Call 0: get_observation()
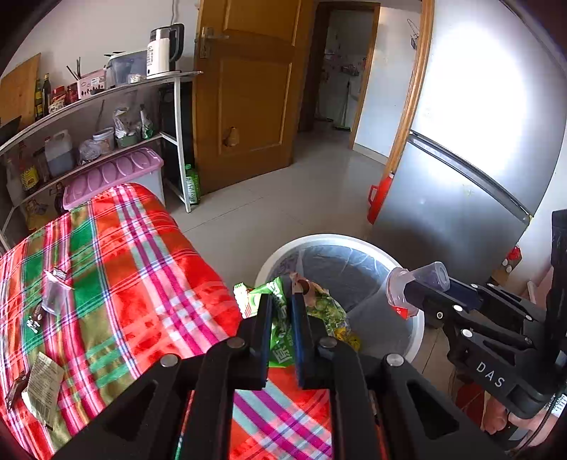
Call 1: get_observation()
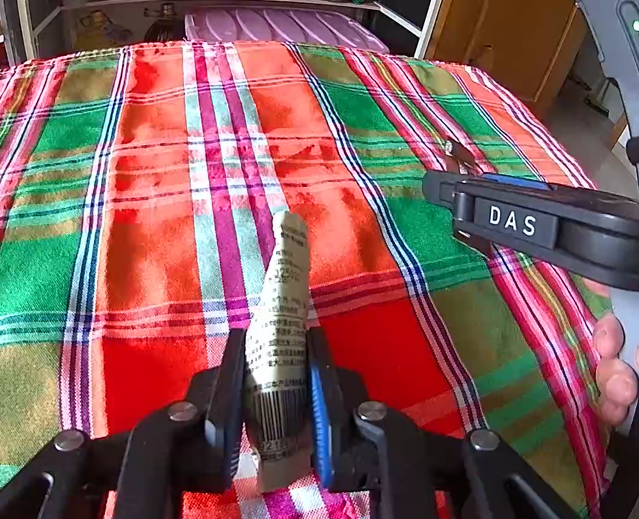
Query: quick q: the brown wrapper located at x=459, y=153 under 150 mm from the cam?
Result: nope
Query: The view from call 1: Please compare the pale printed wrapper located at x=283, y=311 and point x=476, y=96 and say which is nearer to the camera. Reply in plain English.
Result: Checking the pale printed wrapper located at x=283, y=311 against point x=476, y=96, the one with less depth is the pale printed wrapper located at x=283, y=311.
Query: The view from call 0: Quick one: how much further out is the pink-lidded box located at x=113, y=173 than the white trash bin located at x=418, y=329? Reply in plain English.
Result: The pink-lidded box located at x=113, y=173 is farther from the camera than the white trash bin located at x=418, y=329 by 518 mm.
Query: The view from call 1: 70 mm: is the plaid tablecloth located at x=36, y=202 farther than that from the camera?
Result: yep
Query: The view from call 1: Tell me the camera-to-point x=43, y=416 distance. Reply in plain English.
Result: Measured from the camera, point x=43, y=416 is 87 mm away.
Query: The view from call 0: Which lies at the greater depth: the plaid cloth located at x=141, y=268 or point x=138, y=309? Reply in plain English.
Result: Ranking the plaid cloth located at x=141, y=268 and point x=138, y=309 by depth, the farther comes out as the plaid cloth located at x=141, y=268.
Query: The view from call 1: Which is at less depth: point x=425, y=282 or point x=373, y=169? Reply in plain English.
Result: From the camera's viewpoint, the closer of point x=425, y=282 and point x=373, y=169 is point x=425, y=282.
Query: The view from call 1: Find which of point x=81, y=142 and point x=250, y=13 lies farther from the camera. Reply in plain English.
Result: Of point x=81, y=142 and point x=250, y=13, the more distant from the viewpoint is point x=250, y=13.
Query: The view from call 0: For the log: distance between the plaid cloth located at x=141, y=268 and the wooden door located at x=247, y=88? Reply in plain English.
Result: The straight-line distance between the plaid cloth located at x=141, y=268 and the wooden door located at x=247, y=88 is 1180 mm.
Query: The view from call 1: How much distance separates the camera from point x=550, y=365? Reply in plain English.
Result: Point x=550, y=365 sits 146 mm from the camera.
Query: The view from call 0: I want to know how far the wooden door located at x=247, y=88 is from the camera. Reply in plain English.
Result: Relative to the camera, the wooden door located at x=247, y=88 sits at a depth of 980 mm.
